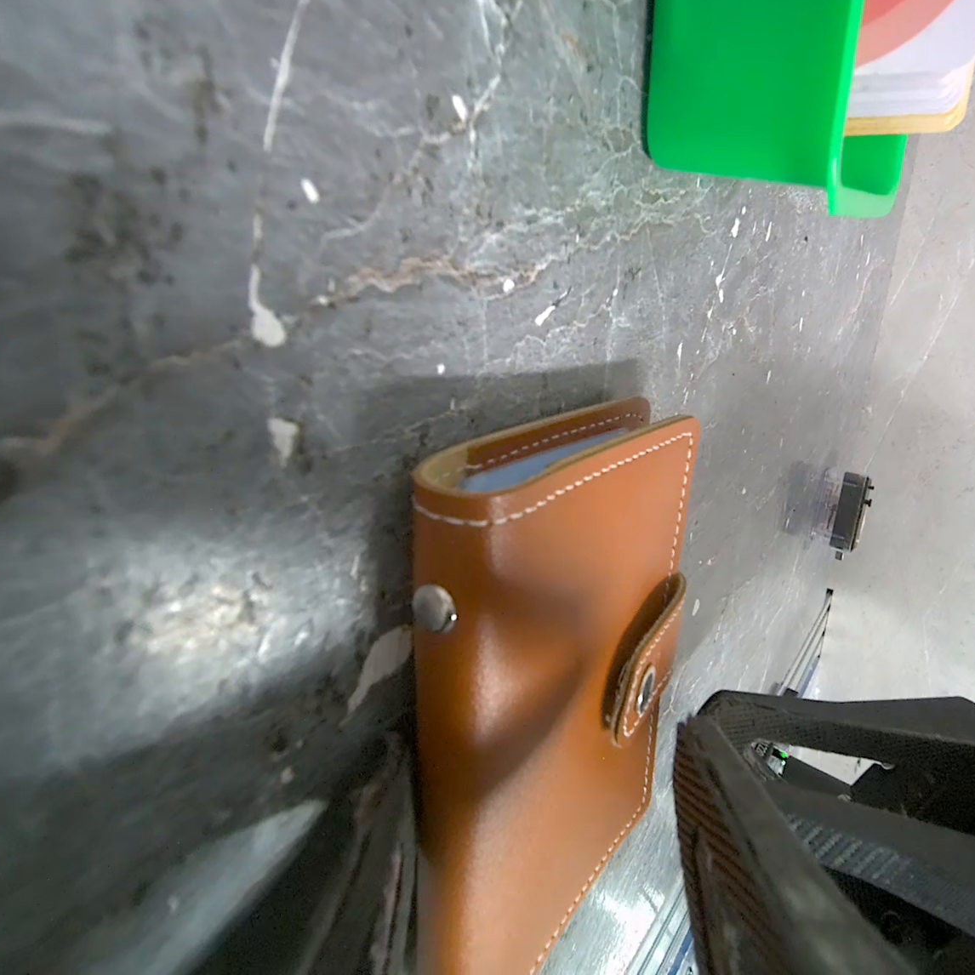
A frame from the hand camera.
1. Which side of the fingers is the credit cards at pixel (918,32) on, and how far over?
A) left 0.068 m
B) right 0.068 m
B
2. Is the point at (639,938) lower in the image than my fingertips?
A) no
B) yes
B
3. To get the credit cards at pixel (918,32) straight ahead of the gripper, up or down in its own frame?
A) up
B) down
A
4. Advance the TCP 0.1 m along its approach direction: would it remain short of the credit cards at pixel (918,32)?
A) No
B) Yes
A
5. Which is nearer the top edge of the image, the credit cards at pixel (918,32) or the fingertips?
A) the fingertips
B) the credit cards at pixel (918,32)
B
